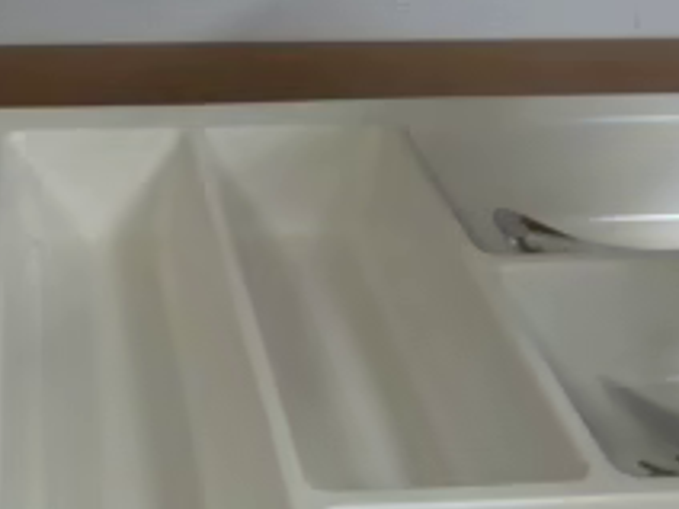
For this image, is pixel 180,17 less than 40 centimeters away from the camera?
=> No
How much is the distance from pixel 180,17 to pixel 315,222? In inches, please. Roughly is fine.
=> roughly 9 inches
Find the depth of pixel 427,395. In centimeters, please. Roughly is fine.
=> Looks like 37 centimeters.
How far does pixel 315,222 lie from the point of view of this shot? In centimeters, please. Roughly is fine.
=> Maybe 44 centimeters.
